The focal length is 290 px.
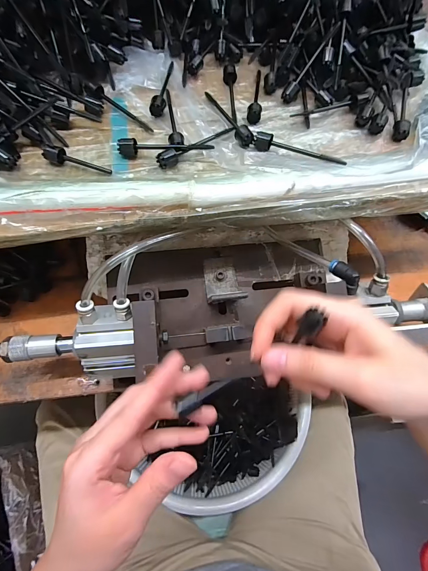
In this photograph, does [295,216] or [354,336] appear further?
[295,216]

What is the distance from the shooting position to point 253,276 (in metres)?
0.34

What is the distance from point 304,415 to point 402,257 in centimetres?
28.9

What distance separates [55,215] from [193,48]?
0.26m

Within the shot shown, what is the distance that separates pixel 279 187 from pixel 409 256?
0.28 metres

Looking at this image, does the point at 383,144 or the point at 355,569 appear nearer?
the point at 383,144

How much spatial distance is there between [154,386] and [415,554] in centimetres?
119.9

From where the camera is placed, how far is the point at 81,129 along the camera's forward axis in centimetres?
28.7

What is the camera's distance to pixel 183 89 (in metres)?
0.32

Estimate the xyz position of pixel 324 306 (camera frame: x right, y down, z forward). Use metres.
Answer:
(0.068, 0.013, 0.184)

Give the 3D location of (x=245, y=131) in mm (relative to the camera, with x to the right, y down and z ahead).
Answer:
(29, -147, 282)

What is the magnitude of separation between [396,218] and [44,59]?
0.48 metres

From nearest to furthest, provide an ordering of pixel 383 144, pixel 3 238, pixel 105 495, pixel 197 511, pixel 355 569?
1. pixel 105 495
2. pixel 3 238
3. pixel 383 144
4. pixel 355 569
5. pixel 197 511

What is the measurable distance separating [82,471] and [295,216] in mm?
251

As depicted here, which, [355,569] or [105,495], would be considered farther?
[355,569]

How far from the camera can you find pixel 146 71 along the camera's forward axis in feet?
1.01

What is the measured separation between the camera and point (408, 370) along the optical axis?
17.4 cm

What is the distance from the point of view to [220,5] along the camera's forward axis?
1.048 feet

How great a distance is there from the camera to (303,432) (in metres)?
0.49

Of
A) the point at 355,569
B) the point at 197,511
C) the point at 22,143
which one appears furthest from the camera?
the point at 197,511

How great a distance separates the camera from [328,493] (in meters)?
0.44

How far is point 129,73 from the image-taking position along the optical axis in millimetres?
309

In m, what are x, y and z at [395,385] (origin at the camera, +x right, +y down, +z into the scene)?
(0.103, 0.057, 0.171)
